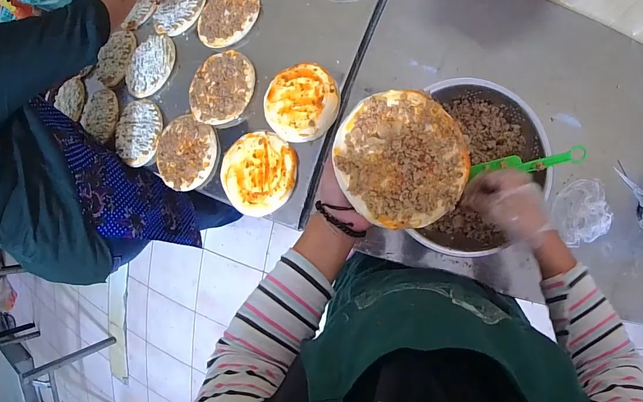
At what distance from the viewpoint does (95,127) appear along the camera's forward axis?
0.762m

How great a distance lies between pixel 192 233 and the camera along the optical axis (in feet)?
3.188

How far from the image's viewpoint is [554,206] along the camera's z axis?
541 millimetres

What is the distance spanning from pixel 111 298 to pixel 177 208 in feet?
3.585

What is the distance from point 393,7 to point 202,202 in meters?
0.828

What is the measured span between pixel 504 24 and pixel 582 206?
1.281 ft

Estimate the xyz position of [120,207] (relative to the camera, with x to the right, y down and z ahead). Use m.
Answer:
(-0.430, 0.019, 0.672)

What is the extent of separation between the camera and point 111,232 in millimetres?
641

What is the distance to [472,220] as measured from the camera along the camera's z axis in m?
0.487

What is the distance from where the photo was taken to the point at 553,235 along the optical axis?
13.50 inches

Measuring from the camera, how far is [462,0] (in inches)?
23.52

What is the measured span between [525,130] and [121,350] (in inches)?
79.77

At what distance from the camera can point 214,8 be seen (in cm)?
69.0

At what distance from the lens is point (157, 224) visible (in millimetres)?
813

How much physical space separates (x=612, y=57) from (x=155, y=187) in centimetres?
107.4

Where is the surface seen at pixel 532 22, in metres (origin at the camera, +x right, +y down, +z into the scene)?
(0.400, -0.361, 0.558)

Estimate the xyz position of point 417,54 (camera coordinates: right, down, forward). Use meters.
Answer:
(0.172, -0.279, 0.625)
